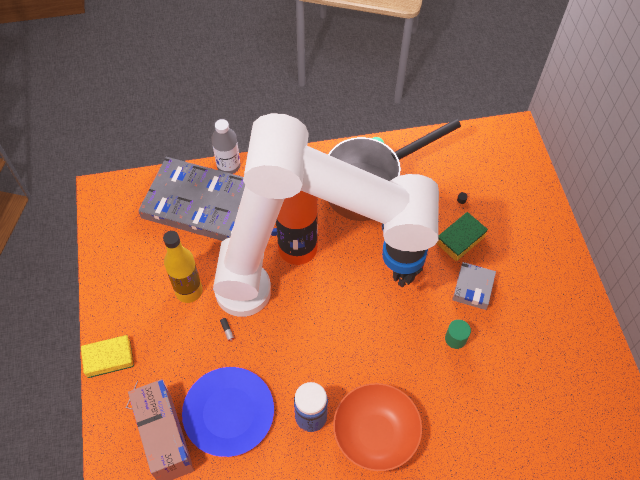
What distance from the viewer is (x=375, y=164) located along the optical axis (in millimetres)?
1779

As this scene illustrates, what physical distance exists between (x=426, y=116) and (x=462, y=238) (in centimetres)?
126.9

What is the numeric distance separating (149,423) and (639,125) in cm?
106.7

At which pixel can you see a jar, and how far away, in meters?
(310, 407), 1.364 meters

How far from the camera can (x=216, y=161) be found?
175.0cm

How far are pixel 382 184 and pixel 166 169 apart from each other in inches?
27.47

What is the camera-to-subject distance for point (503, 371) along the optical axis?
1.53 meters

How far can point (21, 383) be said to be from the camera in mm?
2294

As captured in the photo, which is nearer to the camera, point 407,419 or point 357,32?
point 407,419

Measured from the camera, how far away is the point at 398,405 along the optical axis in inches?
58.00

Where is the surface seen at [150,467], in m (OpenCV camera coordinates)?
(-0.305, 0.410, 1.338)

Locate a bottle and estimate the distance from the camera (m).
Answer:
(297,228), 1.517 m

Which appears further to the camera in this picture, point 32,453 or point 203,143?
point 203,143

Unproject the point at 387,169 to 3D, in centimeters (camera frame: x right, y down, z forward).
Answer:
(16.0, -16.7, 175.8)

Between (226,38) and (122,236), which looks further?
(226,38)

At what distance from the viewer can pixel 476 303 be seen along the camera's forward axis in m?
1.59

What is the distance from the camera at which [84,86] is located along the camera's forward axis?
9.496 ft

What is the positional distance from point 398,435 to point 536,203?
650 millimetres

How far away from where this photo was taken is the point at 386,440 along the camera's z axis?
4.776ft
